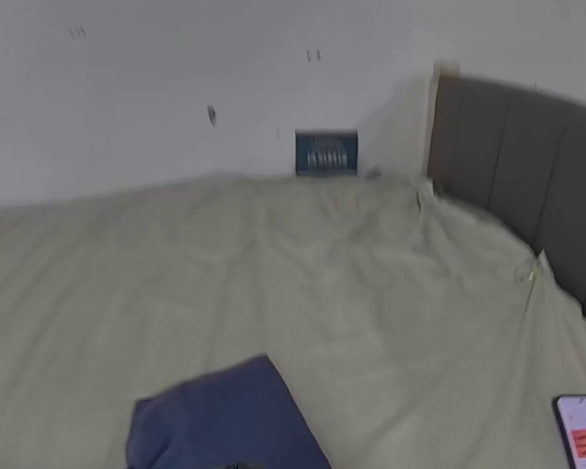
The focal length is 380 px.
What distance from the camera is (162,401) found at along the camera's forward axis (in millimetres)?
324

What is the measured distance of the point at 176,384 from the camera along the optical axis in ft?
1.150

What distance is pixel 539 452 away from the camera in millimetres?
276

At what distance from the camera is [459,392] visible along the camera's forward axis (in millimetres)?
344

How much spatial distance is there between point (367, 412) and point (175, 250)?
16.70 inches

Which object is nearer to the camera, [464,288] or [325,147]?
[464,288]

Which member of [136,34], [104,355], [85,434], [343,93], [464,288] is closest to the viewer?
[85,434]

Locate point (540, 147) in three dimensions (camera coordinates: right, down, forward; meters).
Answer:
(0.412, -0.160, 0.543)

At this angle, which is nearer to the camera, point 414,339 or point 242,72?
point 414,339

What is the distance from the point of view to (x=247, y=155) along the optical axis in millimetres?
1025

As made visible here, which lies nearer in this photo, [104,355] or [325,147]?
[104,355]

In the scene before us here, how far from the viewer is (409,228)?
0.675 m

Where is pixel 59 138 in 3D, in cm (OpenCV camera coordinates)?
(-63.8, -30.0, 91.2)

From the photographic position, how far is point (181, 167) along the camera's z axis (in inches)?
39.78

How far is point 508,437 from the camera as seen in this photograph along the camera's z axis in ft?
0.961

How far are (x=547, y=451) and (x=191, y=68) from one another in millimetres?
1029

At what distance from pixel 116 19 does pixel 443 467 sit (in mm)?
1103

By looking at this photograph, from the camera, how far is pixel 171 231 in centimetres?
68.7

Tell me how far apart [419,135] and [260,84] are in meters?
0.470

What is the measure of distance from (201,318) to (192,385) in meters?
0.117

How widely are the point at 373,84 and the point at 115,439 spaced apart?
1.004 meters

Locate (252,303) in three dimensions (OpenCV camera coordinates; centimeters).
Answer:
(-5.2, 8.9, 48.0)

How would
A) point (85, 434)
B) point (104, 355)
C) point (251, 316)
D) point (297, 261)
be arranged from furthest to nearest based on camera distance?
point (297, 261)
point (251, 316)
point (104, 355)
point (85, 434)
